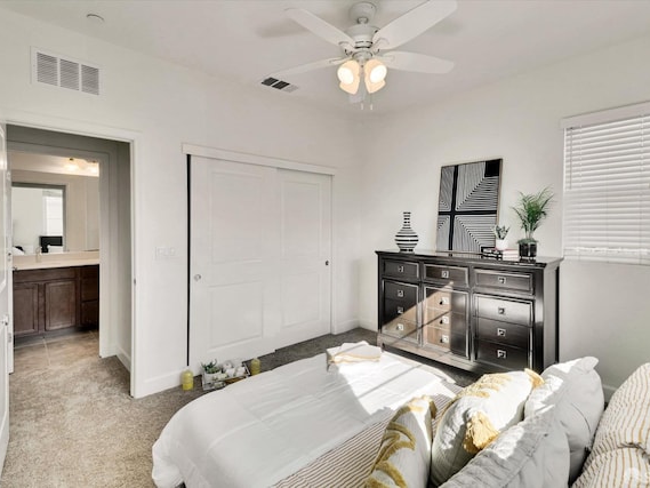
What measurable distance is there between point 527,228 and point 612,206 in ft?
2.01

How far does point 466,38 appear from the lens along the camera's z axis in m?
2.52

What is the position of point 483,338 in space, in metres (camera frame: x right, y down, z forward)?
(1.34, 0.80, 2.93)

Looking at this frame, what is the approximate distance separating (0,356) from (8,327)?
1.39ft

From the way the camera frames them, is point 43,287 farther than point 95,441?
Yes

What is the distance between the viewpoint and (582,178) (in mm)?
2844

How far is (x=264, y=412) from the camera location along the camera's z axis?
1571mm

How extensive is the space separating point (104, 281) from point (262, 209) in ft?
6.07

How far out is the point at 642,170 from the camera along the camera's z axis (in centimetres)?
256

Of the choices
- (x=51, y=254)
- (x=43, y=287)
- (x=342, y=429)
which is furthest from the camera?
(x=51, y=254)

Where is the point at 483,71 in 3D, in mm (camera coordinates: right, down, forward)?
(1408, -1527, 3068)

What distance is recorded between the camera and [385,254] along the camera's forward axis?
12.0 feet

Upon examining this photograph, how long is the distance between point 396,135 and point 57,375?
426 centimetres

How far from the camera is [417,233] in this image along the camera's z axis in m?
3.98

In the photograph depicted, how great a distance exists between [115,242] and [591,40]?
15.0ft

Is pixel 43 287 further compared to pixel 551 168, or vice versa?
pixel 43 287

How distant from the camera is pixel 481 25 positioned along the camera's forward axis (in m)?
2.36

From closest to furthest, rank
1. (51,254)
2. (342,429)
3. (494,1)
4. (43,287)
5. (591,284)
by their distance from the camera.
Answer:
(342,429) < (494,1) < (591,284) < (43,287) < (51,254)

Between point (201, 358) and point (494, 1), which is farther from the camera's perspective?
point (201, 358)

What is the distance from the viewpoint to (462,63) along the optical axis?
2919 mm

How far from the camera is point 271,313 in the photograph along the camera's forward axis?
12.6ft

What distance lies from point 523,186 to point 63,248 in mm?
6302

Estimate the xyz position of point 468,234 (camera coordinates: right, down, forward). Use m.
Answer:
(1.44, -0.09, 3.48)
